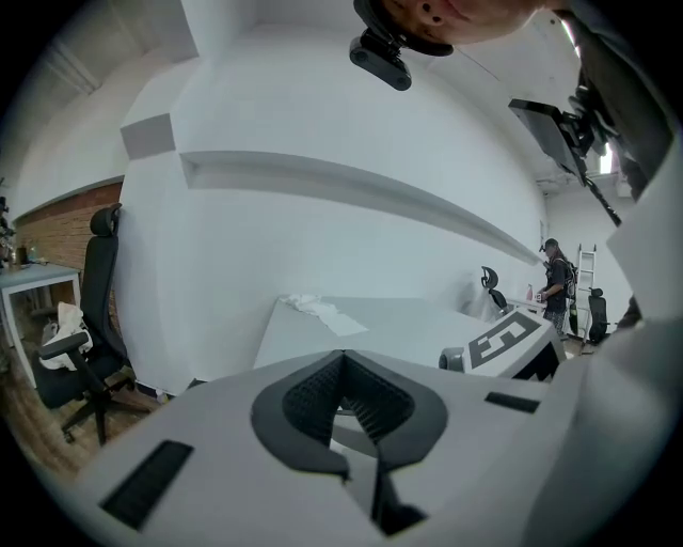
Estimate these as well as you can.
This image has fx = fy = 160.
- Could you estimate how far point (295,252) is from the camera? Give it in cm. Round it. Number only.
= 91
- Tell me how far into the scene point (476,309) sits, measured from the camera. Give it in cm. Round it. Number only.
= 113
- Checking: how far is point (296,147) from my camera right now? Give it in cm. Round it. Number only.
= 69
- Tell me how far it is between point (400,238) and point (295,252). Give it in cm. Round it. Number only.
= 72
- Which sits further from the lens, point (213,202) or point (410,216)?
= point (410,216)
- what is distance of point (400,238) to the camera
Give it in cm. Round it. Number only.
= 109
